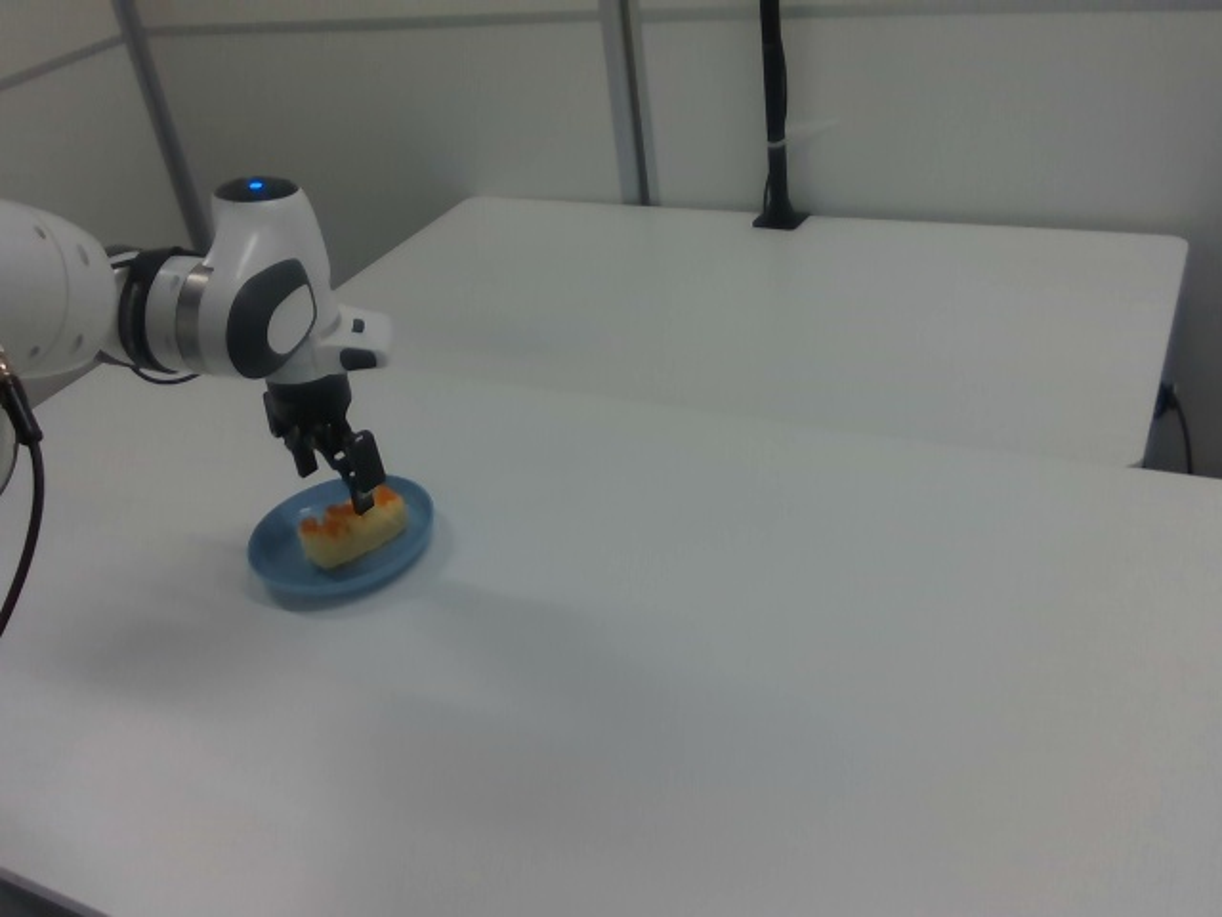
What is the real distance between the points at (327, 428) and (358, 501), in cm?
8.9
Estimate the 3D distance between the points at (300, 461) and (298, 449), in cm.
1.4
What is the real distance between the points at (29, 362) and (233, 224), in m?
0.286
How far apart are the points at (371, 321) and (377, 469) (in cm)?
14.6
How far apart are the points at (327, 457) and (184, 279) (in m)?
0.257
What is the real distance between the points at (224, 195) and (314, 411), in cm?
22.1
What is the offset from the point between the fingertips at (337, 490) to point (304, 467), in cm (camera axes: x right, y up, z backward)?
-3.7, 2.4, -1.2
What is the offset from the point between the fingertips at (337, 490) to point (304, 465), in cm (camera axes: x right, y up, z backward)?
-3.7, 2.6, -1.0
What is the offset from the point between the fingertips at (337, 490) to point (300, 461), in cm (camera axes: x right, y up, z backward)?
-3.9, 3.0, -0.4
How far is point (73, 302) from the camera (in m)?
0.709
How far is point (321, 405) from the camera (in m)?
1.098
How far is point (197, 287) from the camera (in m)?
0.931
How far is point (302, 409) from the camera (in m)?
1.095
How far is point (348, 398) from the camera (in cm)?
112.8
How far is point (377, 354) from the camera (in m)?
1.068
